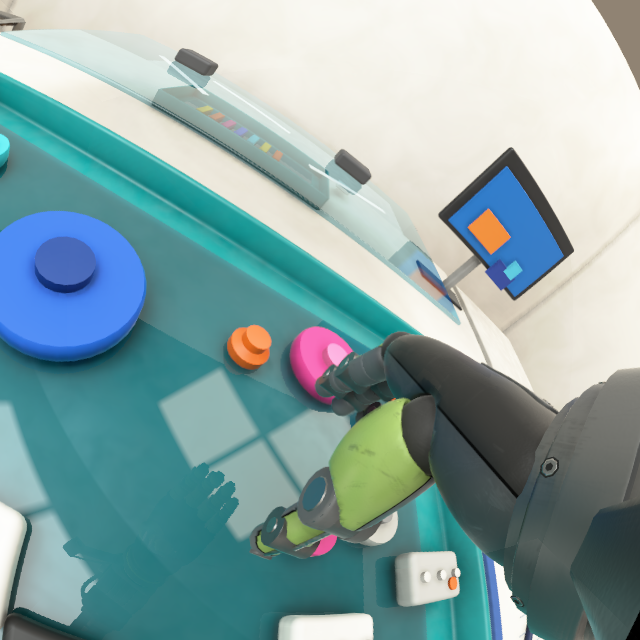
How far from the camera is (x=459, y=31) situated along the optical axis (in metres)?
1.00

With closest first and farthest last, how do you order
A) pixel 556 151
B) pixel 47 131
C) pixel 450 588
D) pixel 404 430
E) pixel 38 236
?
pixel 404 430
pixel 38 236
pixel 450 588
pixel 47 131
pixel 556 151

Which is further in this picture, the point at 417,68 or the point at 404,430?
the point at 417,68

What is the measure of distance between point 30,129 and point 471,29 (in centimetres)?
176.1

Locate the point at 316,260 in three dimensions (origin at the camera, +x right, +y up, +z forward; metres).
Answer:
(-0.005, 0.086, 0.460)

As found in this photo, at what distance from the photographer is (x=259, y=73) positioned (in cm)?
121.0

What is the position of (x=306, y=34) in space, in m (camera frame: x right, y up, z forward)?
(-0.062, 1.319, 1.079)

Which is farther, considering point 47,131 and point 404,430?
point 47,131

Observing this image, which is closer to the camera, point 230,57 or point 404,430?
point 404,430

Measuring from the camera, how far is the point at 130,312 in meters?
0.23

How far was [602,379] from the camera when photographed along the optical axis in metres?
1.42

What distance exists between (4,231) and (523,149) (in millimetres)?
2043

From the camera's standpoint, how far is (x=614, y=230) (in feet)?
5.27

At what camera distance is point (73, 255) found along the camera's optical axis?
0.21 meters

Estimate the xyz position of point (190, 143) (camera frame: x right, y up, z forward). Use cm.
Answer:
(-26.7, 36.4, 56.1)

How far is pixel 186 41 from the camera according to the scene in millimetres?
1060

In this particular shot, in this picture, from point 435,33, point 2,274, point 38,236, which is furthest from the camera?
point 435,33

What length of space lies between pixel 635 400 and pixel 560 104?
82.15 inches

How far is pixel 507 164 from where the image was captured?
739 millimetres

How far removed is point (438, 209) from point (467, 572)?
1.75m

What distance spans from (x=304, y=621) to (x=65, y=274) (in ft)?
1.02

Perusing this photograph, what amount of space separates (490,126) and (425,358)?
181.3 centimetres

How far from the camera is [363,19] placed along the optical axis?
40.04 inches
